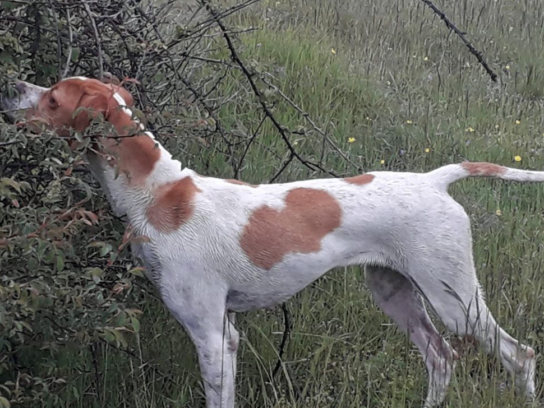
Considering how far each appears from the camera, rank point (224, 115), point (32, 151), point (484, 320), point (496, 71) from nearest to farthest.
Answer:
point (32, 151)
point (484, 320)
point (224, 115)
point (496, 71)

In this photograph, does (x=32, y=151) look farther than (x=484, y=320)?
No

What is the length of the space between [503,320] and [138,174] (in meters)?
1.86

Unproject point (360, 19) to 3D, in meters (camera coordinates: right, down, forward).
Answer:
(0.90, -1.88, 8.14)

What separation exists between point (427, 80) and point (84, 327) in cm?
499

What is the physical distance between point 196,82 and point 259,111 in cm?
64

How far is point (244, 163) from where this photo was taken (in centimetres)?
489

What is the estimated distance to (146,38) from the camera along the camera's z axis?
368 cm

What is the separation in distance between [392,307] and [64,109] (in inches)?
66.4

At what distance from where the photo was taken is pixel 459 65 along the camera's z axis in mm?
7441

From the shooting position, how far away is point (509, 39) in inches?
328

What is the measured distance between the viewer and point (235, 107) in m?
5.52

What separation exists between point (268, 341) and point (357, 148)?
2.34 meters

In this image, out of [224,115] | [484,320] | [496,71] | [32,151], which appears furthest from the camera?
[496,71]

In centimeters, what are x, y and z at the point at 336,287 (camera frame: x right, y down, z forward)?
(33, 43, 413)

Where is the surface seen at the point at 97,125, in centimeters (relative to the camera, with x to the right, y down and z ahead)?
(-55, -25, 254)

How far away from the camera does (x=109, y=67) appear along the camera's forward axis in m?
3.30

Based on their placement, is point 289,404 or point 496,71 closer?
point 289,404

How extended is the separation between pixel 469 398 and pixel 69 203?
5.26 ft

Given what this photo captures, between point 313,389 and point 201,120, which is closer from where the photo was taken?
point 201,120

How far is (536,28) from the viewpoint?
8741 millimetres

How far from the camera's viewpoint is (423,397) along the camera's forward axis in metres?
3.47

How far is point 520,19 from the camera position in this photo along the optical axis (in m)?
8.99
